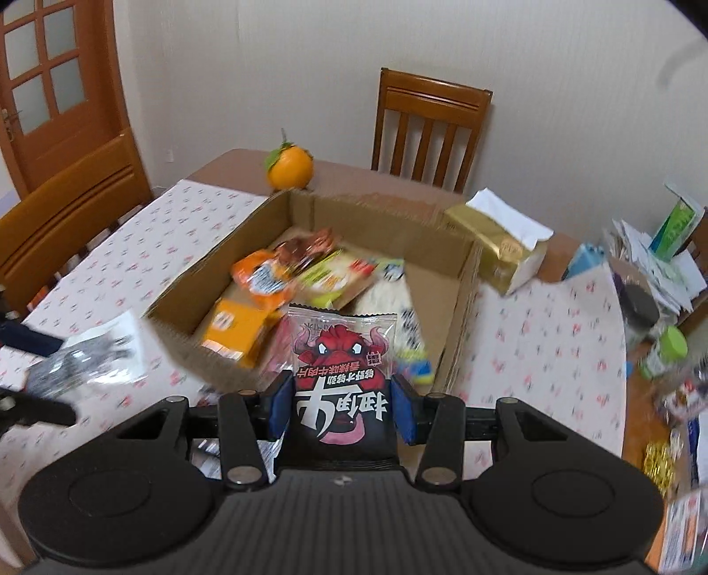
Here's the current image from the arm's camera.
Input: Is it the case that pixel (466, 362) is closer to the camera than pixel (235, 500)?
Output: no
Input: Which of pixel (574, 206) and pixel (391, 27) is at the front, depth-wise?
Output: pixel (391, 27)
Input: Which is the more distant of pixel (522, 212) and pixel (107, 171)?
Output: pixel (522, 212)
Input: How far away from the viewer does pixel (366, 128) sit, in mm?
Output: 1159 millimeters
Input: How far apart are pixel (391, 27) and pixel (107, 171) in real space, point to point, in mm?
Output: 996 millimeters
